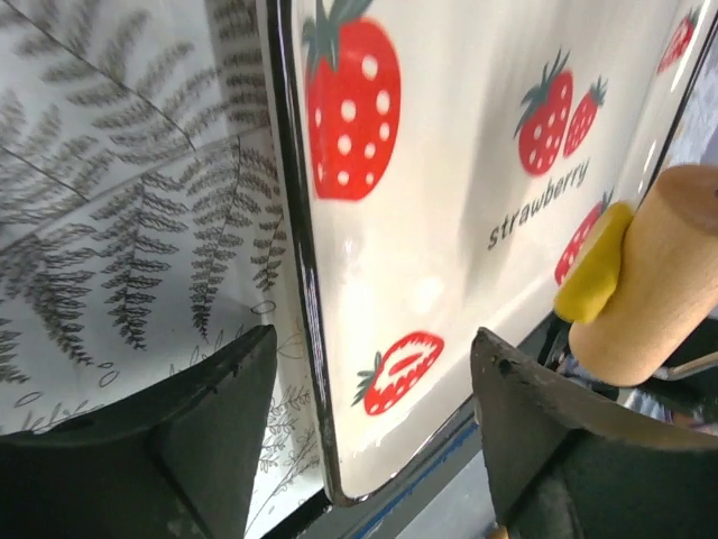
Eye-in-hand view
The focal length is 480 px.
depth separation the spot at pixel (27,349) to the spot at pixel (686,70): 231mm
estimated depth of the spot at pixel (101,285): 108mm
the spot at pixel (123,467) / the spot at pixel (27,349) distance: 59mm
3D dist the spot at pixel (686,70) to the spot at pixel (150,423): 407mm
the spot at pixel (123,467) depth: 61mm
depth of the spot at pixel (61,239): 98mm
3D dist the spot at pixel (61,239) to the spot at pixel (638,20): 287mm
